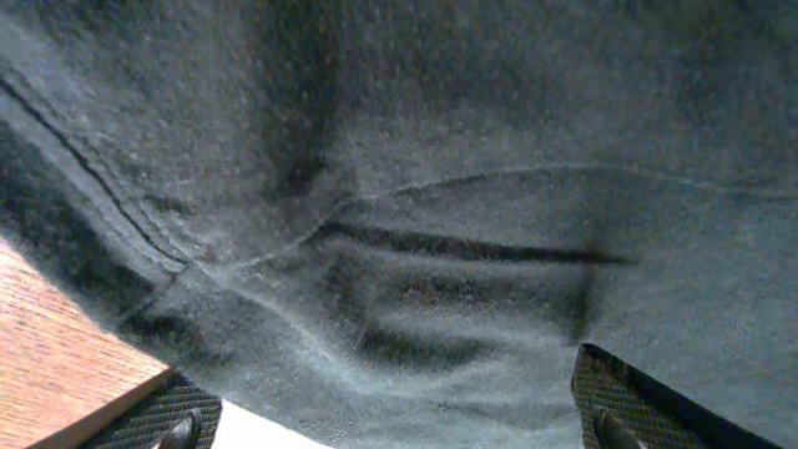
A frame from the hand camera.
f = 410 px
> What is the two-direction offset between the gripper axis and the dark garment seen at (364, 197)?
0.006 m to the left and 0.044 m up.
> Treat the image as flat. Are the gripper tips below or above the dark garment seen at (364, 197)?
Below.
